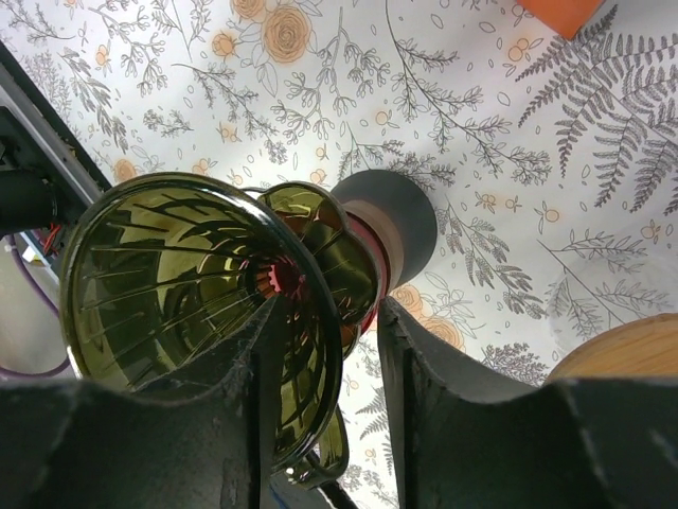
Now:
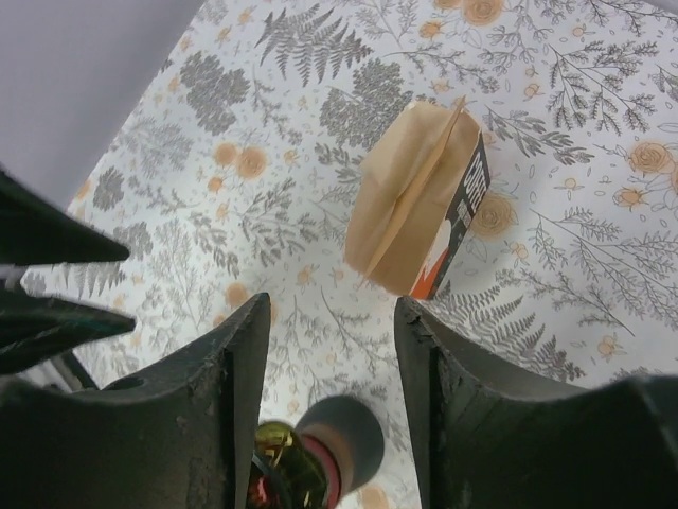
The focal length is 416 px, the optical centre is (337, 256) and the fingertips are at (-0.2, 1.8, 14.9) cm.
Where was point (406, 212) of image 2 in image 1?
out of view
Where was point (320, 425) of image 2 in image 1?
[364, 201]
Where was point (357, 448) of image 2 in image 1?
[409, 238]
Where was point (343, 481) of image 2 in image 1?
[390, 278]
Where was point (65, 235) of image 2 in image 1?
out of view
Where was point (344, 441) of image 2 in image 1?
[396, 225]
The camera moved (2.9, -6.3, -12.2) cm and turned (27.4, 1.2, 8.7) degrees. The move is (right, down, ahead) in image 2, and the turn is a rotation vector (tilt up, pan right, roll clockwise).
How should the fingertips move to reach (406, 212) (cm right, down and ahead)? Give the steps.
Match in image 1: out of view, so can't triangulate
Depth by eye ≈ 29.0 cm
Right of the camera = (x - centre x) × depth / focal length = (406 - 337) × 29.0 / 416 = 4.8 cm
Down from the camera = (y - centre y) × depth / focal length = (212 - 256) × 29.0 / 416 = -3.1 cm
From the fingertips = (right, down, depth) - fingertips = (4.8, -3.1, 29.0) - (-0.2, 1.8, 14.9) = (5.0, -4.9, 14.1) cm
Between the fingers? no
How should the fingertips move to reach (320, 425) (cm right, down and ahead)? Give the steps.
Match in image 1: (364, 201)
Lens distortion: small
With the camera's turn undone = (364, 201) rotated by (-27.4, -1.2, -8.7) degrees = (363, 402)
Disparity in x = 363 - 320 = 43 px
Pixels from centre = 363 - 337 = 26 px
Depth = (focal length × move right - pixels from centre × move ahead) / disparity = (416 × 2.9 - 26 × (-12.2)) / 43 = (1206.4 - (-317.2)) / 43 = 1523.6 / 43 = 35.4 cm
Right of the camera = (x - centre x) × depth / focal length = (320 - 337) × 35.4 / 416 = -1.4 cm
Down from the camera = (y - centre y) × depth / focal length = (425 - 256) × 35.4 / 416 = 14.4 cm
From the fingertips = (right, down, depth) - fingertips = (-1.4, 14.4, 35.4) - (-0.2, 1.8, 14.9) = (-1.2, 12.6, 20.5) cm
Between the fingers? no
